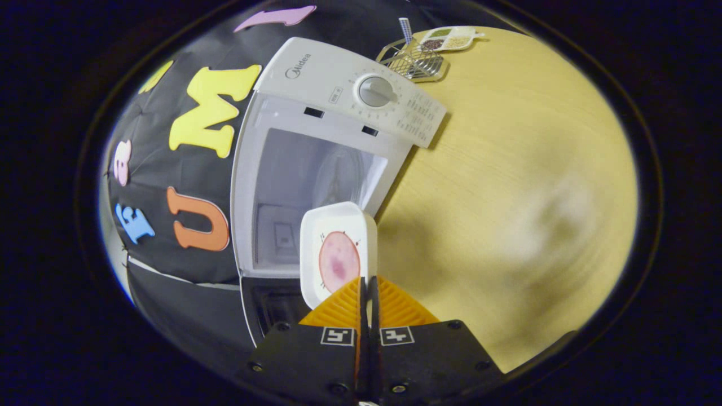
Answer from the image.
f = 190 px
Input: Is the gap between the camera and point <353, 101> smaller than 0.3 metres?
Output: yes
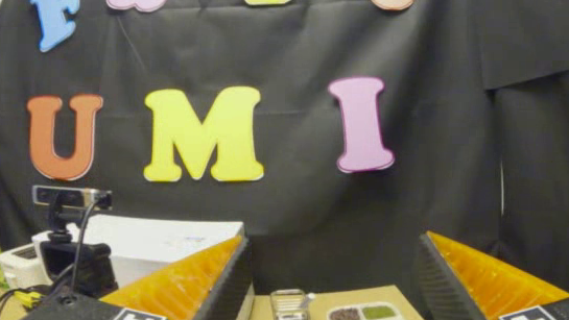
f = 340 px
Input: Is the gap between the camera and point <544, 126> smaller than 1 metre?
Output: yes
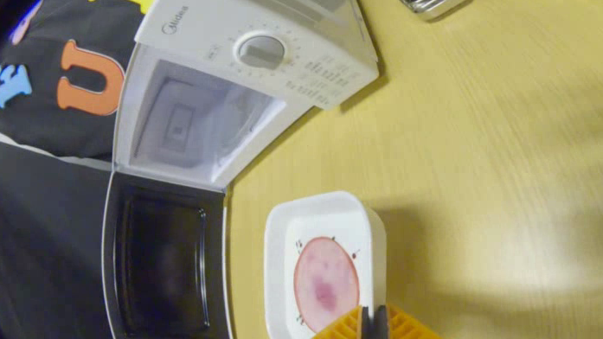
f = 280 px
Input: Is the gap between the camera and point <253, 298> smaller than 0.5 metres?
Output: yes
